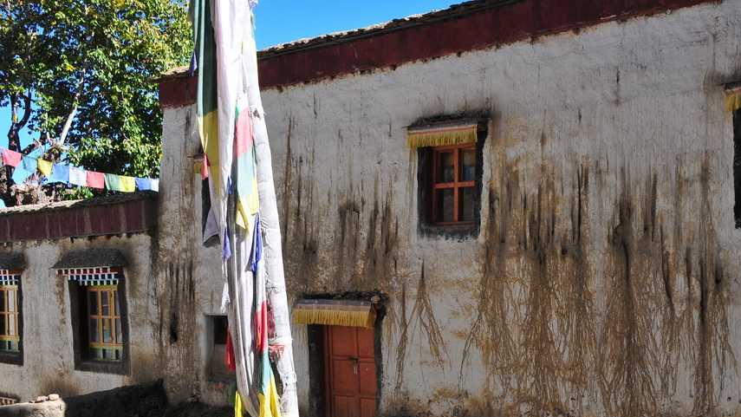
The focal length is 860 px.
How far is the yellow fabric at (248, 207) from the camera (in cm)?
554.3
